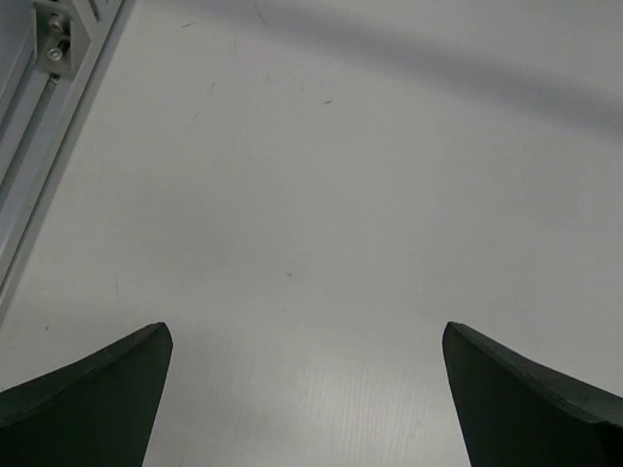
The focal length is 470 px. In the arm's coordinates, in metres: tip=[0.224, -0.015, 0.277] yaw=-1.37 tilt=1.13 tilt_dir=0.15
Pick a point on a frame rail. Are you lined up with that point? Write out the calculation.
Frame rail: pixel (7, 223)
Spot straight below the gripper: (273, 371)
Offset right in the image ≈ -0.218 m
Offset up in the image ≈ 0.114 m
Image right, in the arm's axes = (cos(yaw), sin(yaw)) = (cos(-1.37), sin(-1.37)) = (0.199, -0.980)
Image up, in the arm's axes = (-sin(yaw), cos(yaw)) = (0.980, 0.199)
Move = offset right * image right + offset up * image up = -0.218 * (0.199, -0.980) + 0.114 * (0.980, 0.199) = (0.068, 0.236) m
Target = tip + move = (0.224, -0.015) + (0.068, 0.236) = (0.292, 0.221) m
Distance to move = sqrt(0.068^2 + 0.236^2) = 0.246 m
Lined up (within 0.02 m)? 0.246 >= 0.02, so no
